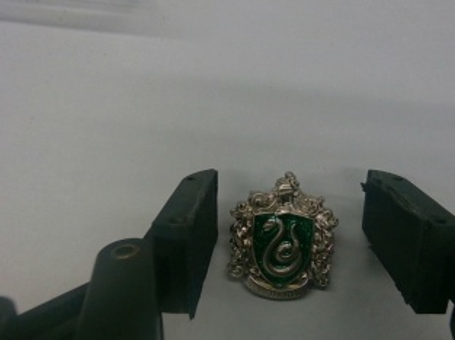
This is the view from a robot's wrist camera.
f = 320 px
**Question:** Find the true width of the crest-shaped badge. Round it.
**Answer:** 3 centimeters

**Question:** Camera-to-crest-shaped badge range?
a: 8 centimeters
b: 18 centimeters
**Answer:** a: 8 centimeters

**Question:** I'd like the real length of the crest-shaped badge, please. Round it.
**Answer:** 4 centimeters

